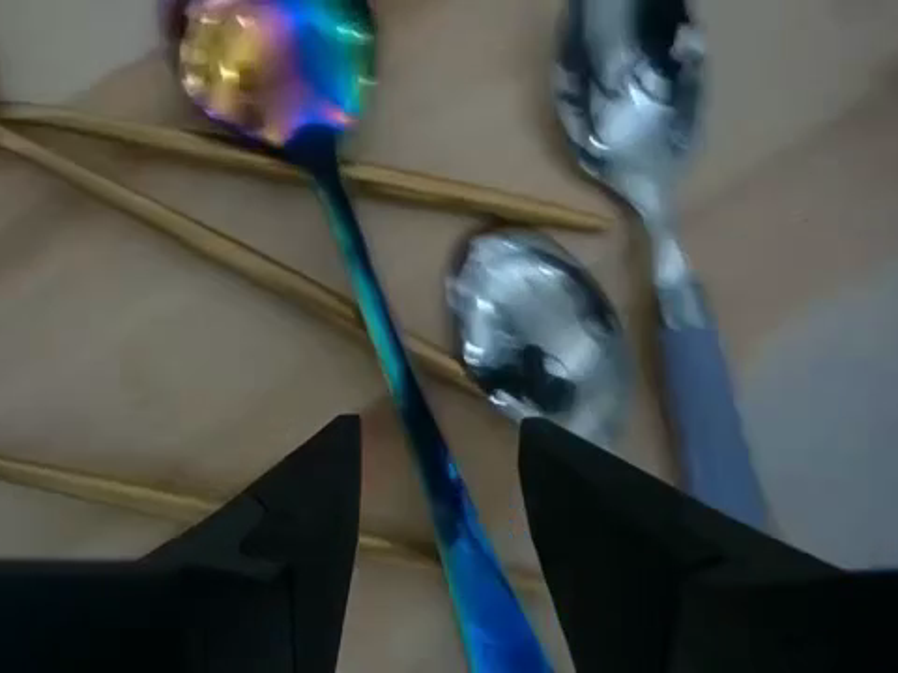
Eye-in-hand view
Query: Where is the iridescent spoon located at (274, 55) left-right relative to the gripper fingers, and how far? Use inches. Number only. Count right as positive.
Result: -1.3
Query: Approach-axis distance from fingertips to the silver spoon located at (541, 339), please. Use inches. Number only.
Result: 1.3
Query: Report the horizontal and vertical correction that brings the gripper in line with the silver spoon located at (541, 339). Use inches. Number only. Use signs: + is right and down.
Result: (+0.9, -0.4)
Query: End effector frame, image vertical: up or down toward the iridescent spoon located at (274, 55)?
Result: up
